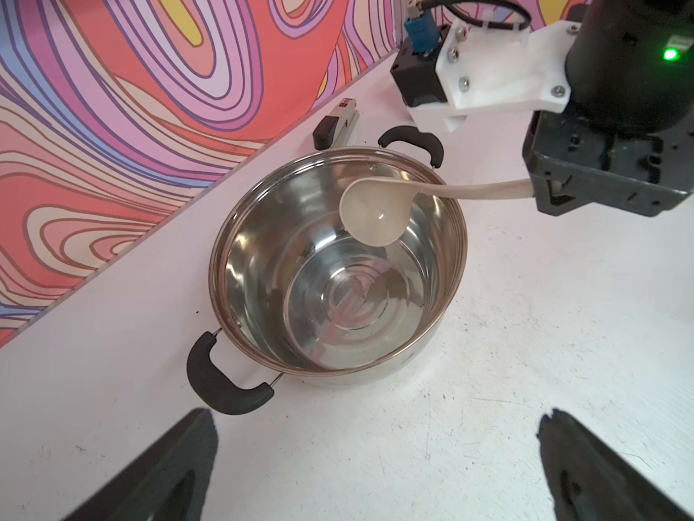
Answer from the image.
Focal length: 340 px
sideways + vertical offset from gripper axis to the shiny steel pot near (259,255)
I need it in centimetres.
14.0 cm left / 11.0 cm down
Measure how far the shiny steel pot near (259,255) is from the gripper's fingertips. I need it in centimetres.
33.8 cm
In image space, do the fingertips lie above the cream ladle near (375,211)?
no
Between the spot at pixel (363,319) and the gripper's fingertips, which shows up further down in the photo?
the gripper's fingertips
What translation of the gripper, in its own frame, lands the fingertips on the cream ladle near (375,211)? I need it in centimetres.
0.4 cm left / 5.9 cm down / 29.2 cm forward
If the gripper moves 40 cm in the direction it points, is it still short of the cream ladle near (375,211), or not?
no
